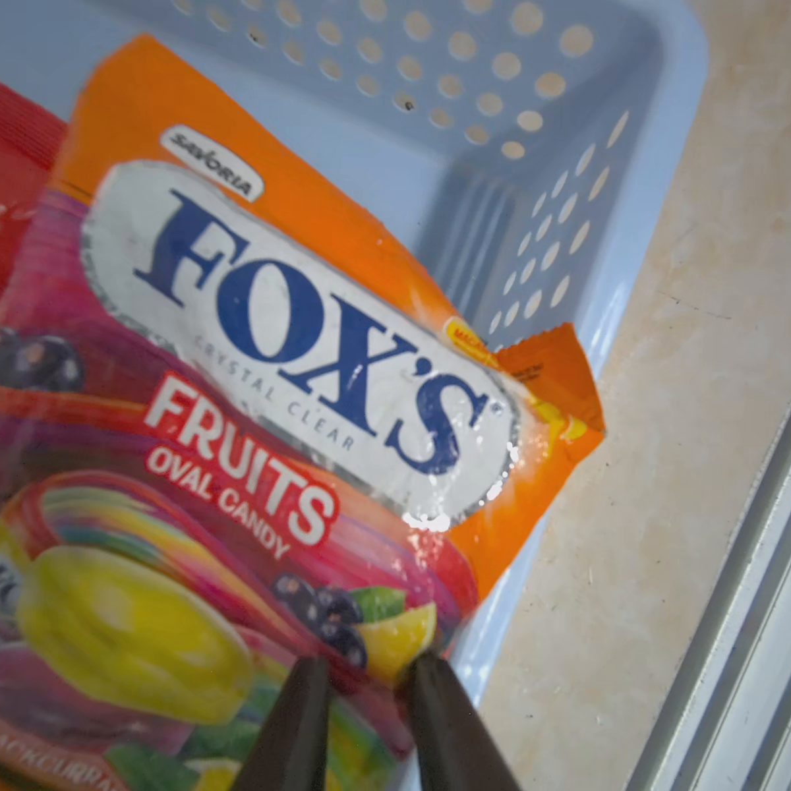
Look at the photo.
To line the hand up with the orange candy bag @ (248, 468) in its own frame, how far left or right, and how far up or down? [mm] It's 21 mm to the left and 43 mm up.
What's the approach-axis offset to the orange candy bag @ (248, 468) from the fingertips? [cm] 0.8 cm more.
